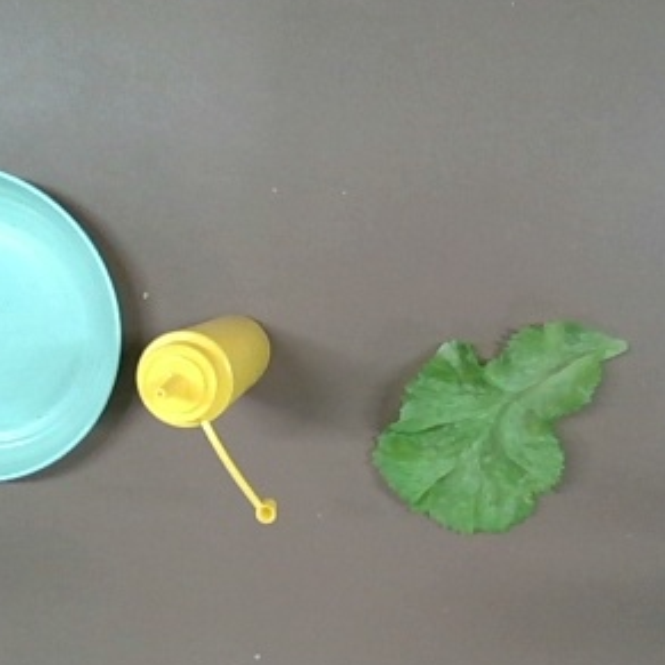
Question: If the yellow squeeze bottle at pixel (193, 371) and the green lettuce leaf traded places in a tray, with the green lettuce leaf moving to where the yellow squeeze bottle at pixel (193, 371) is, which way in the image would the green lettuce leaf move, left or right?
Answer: Left.

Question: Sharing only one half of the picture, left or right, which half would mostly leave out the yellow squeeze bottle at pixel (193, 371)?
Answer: Right.

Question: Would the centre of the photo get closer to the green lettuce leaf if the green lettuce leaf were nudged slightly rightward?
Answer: No.

